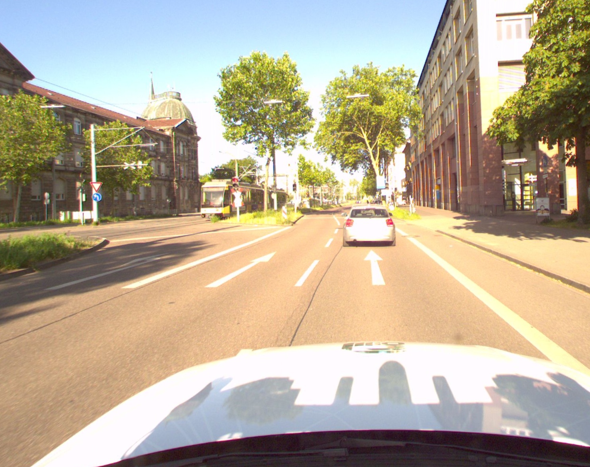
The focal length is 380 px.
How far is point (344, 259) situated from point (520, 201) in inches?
1152

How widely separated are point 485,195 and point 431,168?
28.3 meters

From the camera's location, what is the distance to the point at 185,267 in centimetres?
984

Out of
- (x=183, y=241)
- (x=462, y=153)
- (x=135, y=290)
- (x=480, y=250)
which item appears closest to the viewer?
(x=135, y=290)

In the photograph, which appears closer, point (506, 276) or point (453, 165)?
point (506, 276)

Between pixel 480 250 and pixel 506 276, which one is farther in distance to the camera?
pixel 480 250

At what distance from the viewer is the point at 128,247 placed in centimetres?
1487

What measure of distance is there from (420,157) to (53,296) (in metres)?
59.2

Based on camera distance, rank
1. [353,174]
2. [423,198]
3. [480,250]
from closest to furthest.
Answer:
1. [480,250]
2. [423,198]
3. [353,174]

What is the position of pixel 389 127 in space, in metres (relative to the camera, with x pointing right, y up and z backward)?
(13.09, 14.39, -50.43)

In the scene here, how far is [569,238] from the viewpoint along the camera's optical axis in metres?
10.8

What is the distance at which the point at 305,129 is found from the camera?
100 ft

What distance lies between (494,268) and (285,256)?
5648mm

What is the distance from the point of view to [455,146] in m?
36.3

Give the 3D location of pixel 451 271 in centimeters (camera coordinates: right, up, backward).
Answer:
(332, -81, -771)

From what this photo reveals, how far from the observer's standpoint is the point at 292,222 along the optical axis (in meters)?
25.5

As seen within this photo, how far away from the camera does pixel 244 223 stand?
26452 mm

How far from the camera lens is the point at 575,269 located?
263 inches

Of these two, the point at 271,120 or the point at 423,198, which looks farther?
the point at 423,198

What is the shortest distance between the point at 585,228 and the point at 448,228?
5.94 metres

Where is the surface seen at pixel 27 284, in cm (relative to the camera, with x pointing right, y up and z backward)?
(-500, -91, -866)

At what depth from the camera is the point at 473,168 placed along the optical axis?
2753 centimetres

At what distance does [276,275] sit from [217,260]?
2.97 m
